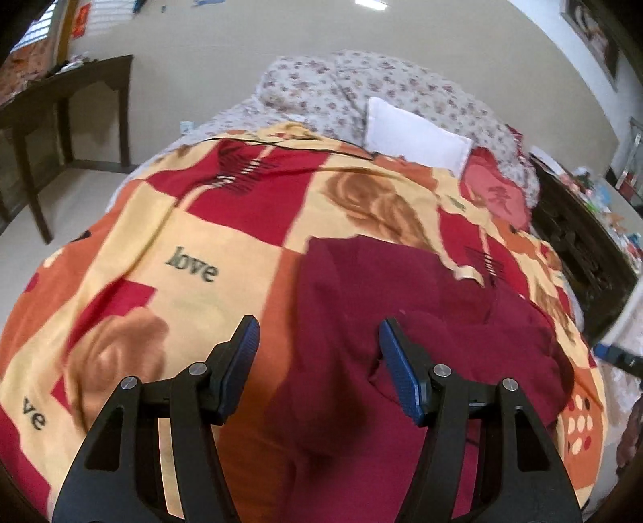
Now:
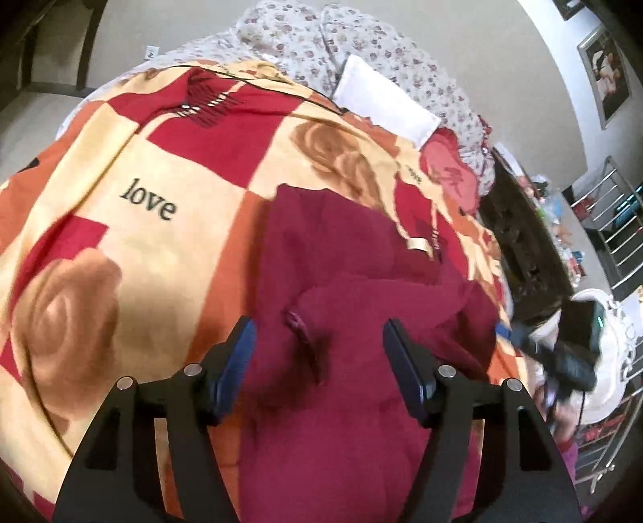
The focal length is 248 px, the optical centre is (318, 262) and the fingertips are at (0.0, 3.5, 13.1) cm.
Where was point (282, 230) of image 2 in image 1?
[316, 280]
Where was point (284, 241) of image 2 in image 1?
[319, 291]
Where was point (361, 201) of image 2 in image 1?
[401, 241]
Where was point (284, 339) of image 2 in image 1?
[324, 386]
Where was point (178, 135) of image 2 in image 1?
[215, 205]
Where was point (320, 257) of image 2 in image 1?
[358, 302]
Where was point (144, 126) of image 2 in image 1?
[183, 200]
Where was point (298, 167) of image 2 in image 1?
[333, 218]
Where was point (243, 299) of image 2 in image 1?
[285, 349]
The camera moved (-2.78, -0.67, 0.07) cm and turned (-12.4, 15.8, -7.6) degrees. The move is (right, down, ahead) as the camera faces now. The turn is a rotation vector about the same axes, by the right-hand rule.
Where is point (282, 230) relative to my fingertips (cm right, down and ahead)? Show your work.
In image 1: (316, 280)
Lens distortion: small
Corrected for the turn = (316, 280) rotated by (12.4, -15.8, 7.6) degrees = (246, 220)
Parallax in x = 246 - 282 = -36 px
Pixels from centre = 246 - 318 = -72 px
Depth = (focal length * move right - pixels from centre * move ahead) / parallax = (248 * (-2.78) - (-72) * 0.07) / (-36) = (-689.44 - (-5.04)) / (-36) = -684.4 / (-36) = 19.0 cm
Right of the camera = (x - centre x) * depth / focal length = (282 - 318) * 19.0 / 248 = -2.8 cm
Down from the camera = (y - centre y) * depth / focal length = (230 - 262) * 19.0 / 248 = -2.5 cm
From the fingertips = (right, down, depth) - fingertips = (-2.8, -2.5, 19.0) - (0.0, 3.5, 13.1) = (-2.8, -6.0, 5.9) cm
If I closed now, would that point be between the fingertips? no
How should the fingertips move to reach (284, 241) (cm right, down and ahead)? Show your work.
In image 1: (319, 291)
Lens distortion: small
Corrected for the turn = (319, 291) rotated by (12.4, -15.8, 7.6) degrees = (248, 232)
Parallax in x = 248 - 284 = -36 px
Pixels from centre = 248 - 318 = -70 px
Depth = (focal length * move right - pixels from centre * move ahead) / parallax = (248 * (-2.78) - (-70) * 0.07) / (-36) = (-689.44 - (-4.9)) / (-36) = -684.54 / (-36) = 19.0 cm
Right of the camera = (x - centre x) * depth / focal length = (284 - 318) * 19.0 / 248 = -2.6 cm
Down from the camera = (y - centre y) * depth / focal length = (241 - 262) * 19.0 / 248 = -1.6 cm
From the fingertips = (right, down, depth) - fingertips = (-2.6, -1.6, 19.0) - (0.0, 3.5, 13.1) = (-2.6, -5.1, 5.9) cm
If I closed now, would that point be between the fingertips? no
